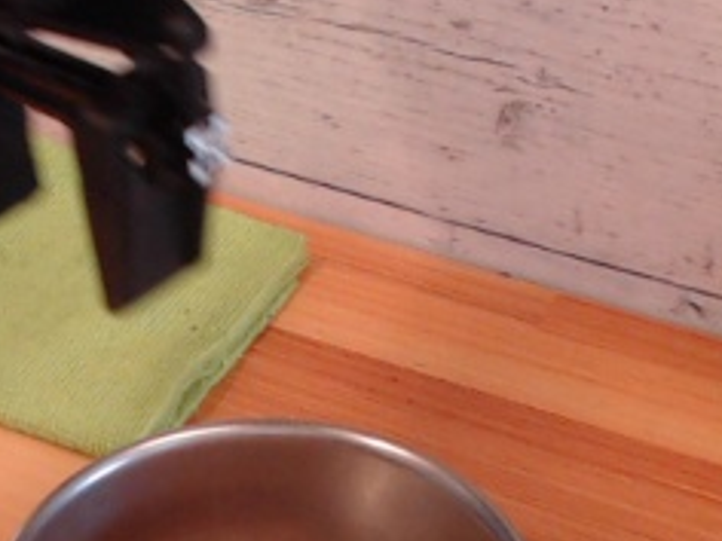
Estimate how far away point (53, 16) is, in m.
0.37
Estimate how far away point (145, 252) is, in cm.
40.4
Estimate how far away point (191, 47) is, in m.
0.36
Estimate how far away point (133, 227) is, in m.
0.39
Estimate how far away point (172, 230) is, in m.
0.41
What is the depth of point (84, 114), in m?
0.38
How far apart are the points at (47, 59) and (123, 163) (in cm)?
3.9
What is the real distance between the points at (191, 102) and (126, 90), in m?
0.01
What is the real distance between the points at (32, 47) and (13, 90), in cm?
1.0
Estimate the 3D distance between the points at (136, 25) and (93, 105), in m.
0.02
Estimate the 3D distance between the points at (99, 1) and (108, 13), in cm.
0.6
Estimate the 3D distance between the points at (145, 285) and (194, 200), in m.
0.02
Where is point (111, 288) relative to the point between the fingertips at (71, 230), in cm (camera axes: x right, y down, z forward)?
1.0, 1.6, -2.4
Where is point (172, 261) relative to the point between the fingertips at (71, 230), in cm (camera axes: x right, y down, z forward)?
2.4, 1.0, -1.9
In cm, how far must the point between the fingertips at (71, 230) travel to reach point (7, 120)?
3.2
